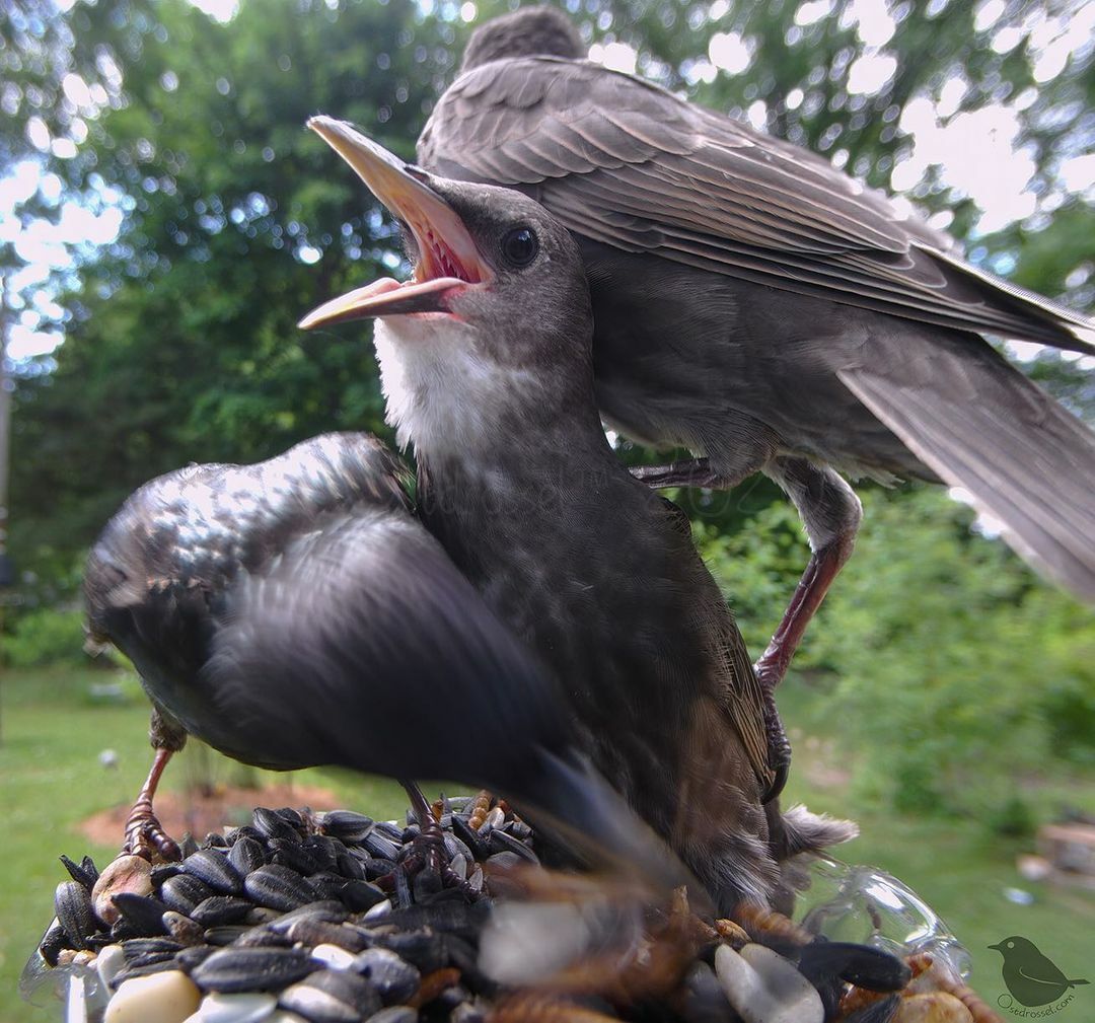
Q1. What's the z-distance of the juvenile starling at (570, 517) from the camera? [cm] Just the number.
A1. 14.6

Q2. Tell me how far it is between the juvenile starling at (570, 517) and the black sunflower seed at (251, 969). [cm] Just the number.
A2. 6.2

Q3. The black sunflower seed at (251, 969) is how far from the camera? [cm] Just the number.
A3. 12.7

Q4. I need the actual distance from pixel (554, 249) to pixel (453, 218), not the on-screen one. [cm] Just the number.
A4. 1.4

